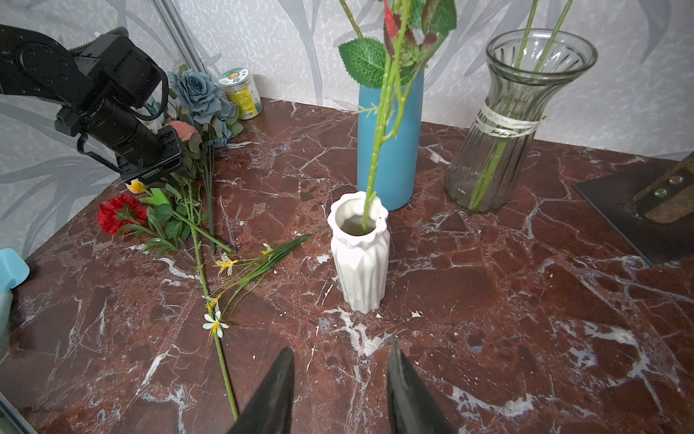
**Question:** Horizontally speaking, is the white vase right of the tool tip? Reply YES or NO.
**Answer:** YES

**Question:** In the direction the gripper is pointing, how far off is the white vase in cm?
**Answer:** about 11.8 cm

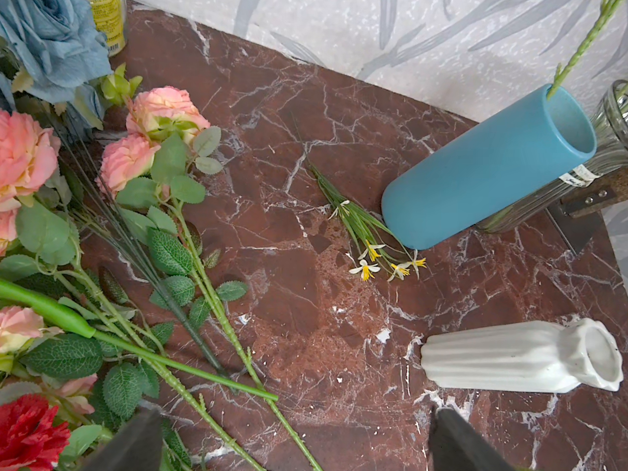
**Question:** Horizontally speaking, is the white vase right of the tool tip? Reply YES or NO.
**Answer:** YES

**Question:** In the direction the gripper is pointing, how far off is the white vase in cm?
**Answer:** about 16.2 cm

